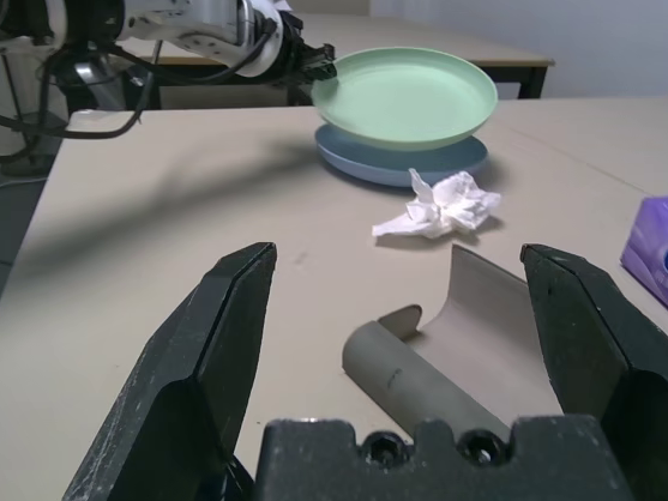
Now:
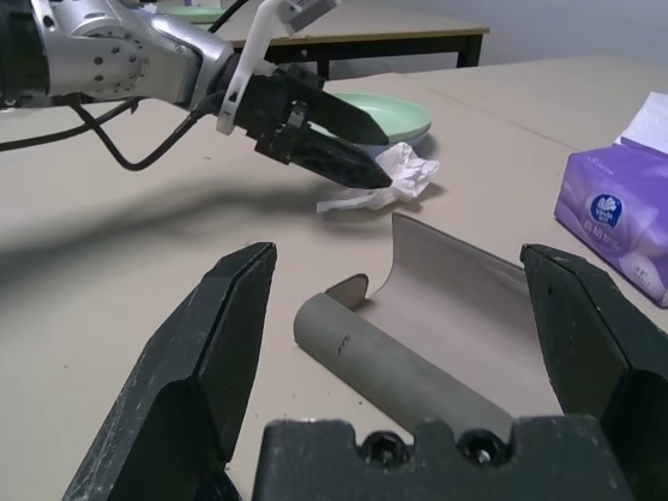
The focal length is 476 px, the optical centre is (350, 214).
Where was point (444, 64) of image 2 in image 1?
[505, 94]
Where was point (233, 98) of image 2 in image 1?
moved
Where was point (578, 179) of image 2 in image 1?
[651, 225]
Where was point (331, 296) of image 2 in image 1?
[383, 325]
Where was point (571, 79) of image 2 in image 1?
[642, 119]
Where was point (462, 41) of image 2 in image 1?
[525, 72]
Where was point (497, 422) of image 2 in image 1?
hidden
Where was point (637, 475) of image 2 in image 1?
on the gripper
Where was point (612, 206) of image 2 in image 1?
out of view
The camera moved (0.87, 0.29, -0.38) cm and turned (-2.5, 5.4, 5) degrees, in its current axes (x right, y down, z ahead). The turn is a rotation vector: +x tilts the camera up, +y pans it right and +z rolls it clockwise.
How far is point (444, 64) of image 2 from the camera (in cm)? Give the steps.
Same point in image 1: (505, 94)
Lens distortion: small
Corrected for the turn = (505, 94) rotated by (2.5, -5.4, -5) degrees = (447, 64)
Shift in x = 447 - 444 = 3 px, too small to triangulate
Depth by eye ≈ 188.7 cm
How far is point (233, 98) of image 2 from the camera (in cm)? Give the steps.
Same point in image 1: it moved, so can't triangulate
Depth by eye ≈ 31.8 cm
